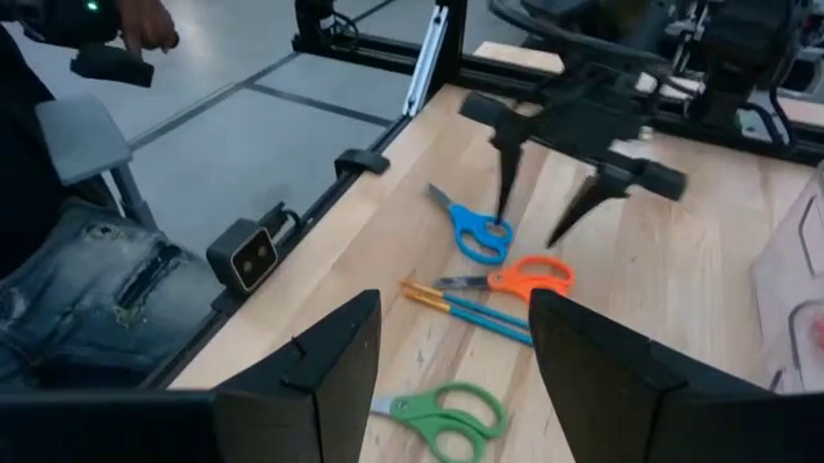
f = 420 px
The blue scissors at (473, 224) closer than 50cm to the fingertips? Yes
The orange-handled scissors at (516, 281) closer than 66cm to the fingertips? Yes
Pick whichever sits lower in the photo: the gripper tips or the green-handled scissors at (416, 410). The green-handled scissors at (416, 410)
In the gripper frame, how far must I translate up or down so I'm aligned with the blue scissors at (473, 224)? Down by 8.0cm
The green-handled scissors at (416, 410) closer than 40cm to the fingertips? Yes
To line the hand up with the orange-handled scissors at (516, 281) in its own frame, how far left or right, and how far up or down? Right by 7.8cm, then down by 11.1cm
